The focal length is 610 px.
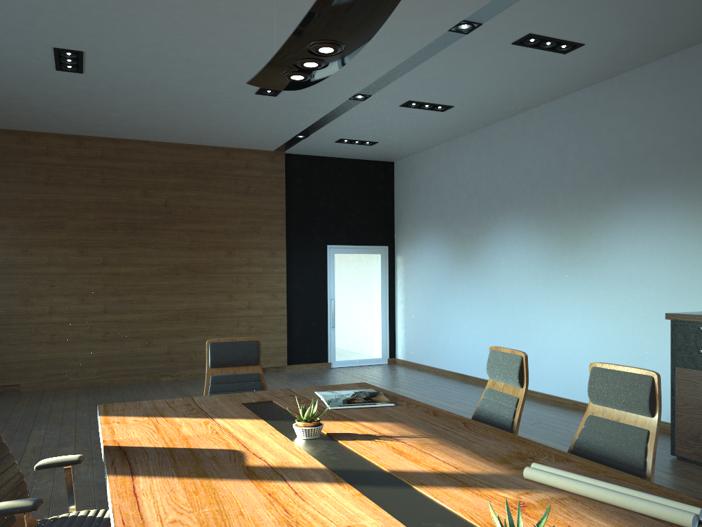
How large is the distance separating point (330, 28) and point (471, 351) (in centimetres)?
715

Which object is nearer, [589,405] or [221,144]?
[589,405]

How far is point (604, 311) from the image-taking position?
675 centimetres

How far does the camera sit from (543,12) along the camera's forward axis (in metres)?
4.98

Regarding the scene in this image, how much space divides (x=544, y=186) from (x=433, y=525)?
21.2ft

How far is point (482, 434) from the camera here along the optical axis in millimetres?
2875

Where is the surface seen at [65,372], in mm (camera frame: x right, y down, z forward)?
(-4188, 1192, 8907)

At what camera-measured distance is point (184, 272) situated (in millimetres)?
9578

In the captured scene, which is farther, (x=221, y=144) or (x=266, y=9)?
(x=221, y=144)

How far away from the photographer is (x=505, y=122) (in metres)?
8.25

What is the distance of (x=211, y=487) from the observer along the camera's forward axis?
85.4 inches

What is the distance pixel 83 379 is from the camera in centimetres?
900

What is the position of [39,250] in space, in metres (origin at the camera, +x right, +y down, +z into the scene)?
(-4.49, -0.59, 8.75)

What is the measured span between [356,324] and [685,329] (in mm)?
6494

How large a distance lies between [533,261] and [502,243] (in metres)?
0.68

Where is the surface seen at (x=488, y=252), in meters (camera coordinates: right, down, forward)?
(1.96, -0.55, 8.65)

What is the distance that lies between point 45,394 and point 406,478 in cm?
765

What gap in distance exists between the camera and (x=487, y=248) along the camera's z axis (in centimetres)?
866

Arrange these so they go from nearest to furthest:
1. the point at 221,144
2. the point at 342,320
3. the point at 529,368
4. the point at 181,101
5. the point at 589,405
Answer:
the point at 589,405 < the point at 181,101 < the point at 529,368 < the point at 221,144 < the point at 342,320

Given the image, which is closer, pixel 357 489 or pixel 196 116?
pixel 357 489

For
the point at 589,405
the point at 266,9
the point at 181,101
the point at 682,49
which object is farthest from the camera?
the point at 181,101

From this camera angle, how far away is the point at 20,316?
866cm

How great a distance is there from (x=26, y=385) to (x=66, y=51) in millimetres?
5075
